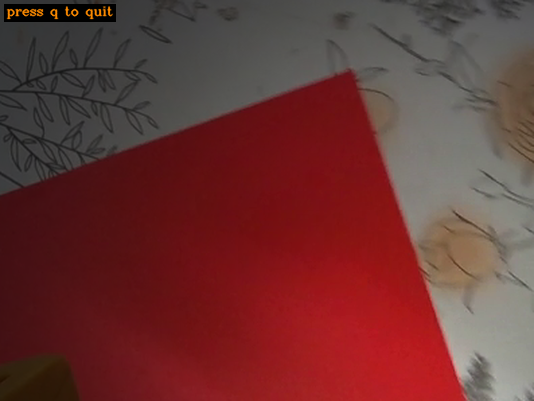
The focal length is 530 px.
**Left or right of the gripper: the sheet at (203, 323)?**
left

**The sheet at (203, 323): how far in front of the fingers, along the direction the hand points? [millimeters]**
approximately 30 millimetres

